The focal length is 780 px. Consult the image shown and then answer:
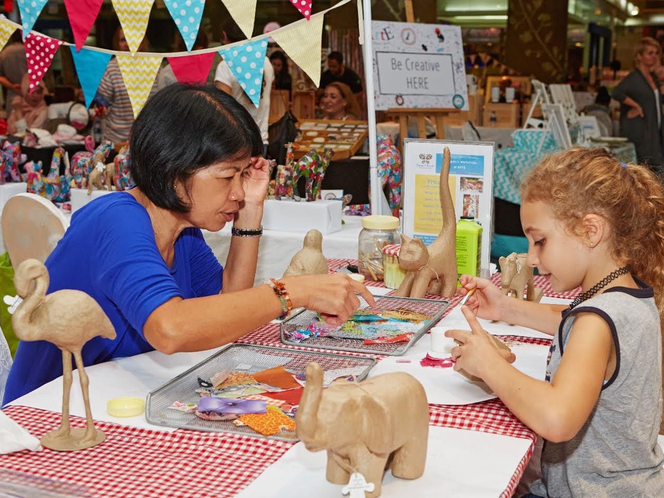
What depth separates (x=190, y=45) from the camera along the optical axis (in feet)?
8.24

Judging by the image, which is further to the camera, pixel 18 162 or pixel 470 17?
pixel 470 17

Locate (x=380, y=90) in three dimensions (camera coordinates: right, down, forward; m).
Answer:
(0.25, -0.81, 3.99)

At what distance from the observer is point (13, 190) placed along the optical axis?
3.59m

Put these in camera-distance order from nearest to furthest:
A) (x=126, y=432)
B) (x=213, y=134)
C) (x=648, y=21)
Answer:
(x=126, y=432), (x=213, y=134), (x=648, y=21)

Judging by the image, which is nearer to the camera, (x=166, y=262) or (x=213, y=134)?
(x=213, y=134)

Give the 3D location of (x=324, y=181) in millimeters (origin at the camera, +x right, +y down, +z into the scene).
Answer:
(-48, -413, 4797)

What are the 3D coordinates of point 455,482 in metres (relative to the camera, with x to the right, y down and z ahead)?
(0.17, 0.32, 1.07)

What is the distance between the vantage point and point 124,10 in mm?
2589

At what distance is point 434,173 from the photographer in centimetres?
242

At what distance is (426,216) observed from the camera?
7.96 feet

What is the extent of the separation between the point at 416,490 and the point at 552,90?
24.1ft

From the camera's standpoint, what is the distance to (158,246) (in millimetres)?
1731

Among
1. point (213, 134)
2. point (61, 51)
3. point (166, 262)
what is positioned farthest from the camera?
point (61, 51)

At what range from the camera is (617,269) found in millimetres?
1377

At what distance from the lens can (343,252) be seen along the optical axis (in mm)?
2973

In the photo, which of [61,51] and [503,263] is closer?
[503,263]

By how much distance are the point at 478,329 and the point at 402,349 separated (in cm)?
30

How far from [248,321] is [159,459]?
0.34 metres

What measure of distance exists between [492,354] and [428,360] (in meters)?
0.28

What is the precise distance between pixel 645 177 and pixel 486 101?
8.17 meters

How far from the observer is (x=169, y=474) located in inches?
43.3

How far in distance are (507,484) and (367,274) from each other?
130 centimetres
